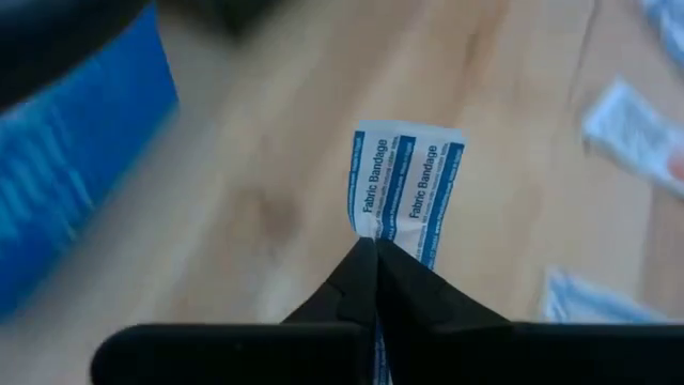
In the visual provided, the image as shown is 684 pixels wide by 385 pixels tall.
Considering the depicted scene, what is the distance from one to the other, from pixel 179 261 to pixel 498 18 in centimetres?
21.8

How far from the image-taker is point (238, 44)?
200 mm

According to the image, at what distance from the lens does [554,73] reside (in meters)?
0.186

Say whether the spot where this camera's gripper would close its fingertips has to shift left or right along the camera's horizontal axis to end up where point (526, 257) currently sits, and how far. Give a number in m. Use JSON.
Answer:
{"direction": "right", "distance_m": 0.067}

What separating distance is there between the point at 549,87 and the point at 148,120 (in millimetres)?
207

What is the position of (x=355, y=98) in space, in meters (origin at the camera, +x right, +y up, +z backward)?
(0.006, 0.051, -0.183)

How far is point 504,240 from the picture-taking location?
5.88 inches

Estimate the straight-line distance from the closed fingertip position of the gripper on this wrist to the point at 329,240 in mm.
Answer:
45

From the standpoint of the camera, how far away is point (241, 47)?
0.654 feet

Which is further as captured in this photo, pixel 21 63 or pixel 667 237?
pixel 667 237

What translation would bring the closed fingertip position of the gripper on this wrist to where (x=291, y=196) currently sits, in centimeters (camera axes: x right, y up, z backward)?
(-3.5, 1.9, -5.1)

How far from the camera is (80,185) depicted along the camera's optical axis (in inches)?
5.76

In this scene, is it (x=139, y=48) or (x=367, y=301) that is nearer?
(x=367, y=301)

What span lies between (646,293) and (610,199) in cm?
4.2

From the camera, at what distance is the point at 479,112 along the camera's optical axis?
177 millimetres

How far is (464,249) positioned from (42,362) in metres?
0.175

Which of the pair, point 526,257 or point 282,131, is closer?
point 526,257

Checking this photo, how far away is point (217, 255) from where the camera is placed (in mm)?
150

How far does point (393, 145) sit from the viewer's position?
0.351ft

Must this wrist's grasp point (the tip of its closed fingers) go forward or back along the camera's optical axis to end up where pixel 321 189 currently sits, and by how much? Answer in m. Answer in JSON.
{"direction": "forward", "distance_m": 0.052}

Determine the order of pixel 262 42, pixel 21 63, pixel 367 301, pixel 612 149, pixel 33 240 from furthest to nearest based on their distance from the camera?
pixel 262 42
pixel 612 149
pixel 33 240
pixel 21 63
pixel 367 301

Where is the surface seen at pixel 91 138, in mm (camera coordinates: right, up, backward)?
(-104, 24, -141)

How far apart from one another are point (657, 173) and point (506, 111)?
7.3cm

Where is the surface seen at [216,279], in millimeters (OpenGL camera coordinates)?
(-54, -35, -146)

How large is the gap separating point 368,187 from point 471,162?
78 mm

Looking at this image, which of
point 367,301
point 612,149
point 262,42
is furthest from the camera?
point 262,42

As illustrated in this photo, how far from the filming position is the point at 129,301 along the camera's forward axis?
0.469ft
